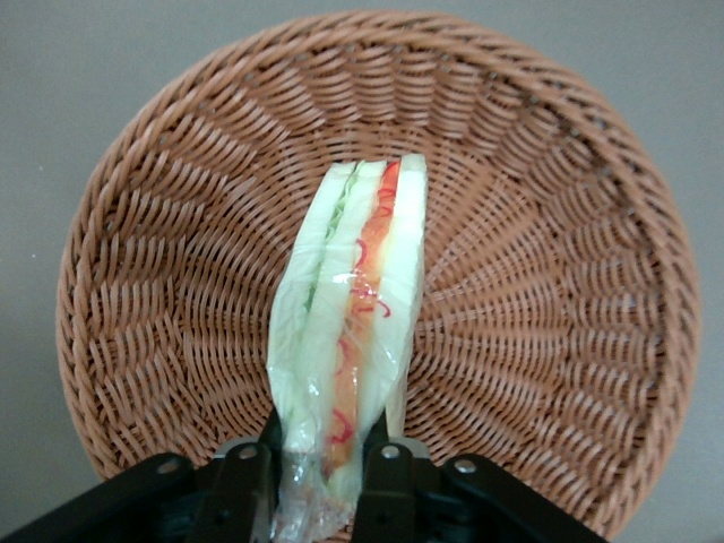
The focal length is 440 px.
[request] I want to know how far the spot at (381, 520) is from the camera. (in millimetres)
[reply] 85 millimetres
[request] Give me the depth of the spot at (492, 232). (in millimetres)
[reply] 233 millimetres
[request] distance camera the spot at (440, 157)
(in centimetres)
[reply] 22.9 centimetres
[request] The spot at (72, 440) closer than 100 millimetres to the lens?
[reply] No
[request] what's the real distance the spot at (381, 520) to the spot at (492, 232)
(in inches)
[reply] 6.9 inches
